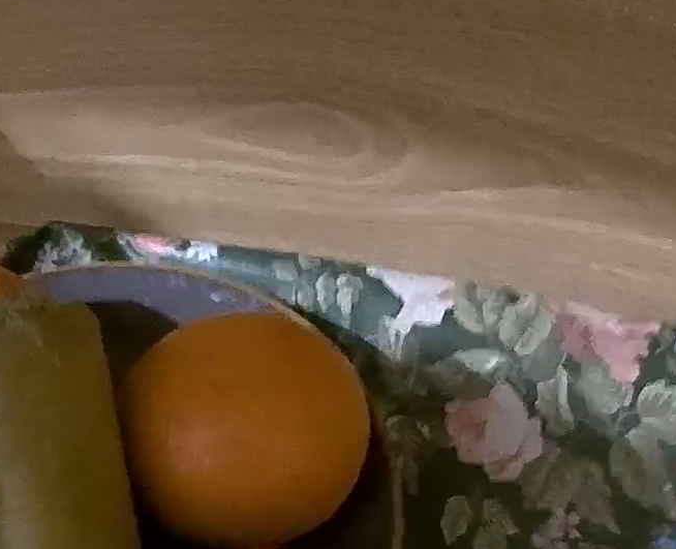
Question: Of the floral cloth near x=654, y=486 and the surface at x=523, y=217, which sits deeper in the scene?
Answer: surface at x=523, y=217

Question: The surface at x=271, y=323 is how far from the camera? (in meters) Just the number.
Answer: 0.155

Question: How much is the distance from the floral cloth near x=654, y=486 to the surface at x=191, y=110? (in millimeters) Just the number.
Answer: 214

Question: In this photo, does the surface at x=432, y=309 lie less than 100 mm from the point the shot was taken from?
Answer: No

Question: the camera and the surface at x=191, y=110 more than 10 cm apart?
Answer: Yes

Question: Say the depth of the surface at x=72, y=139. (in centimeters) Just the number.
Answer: 25.9

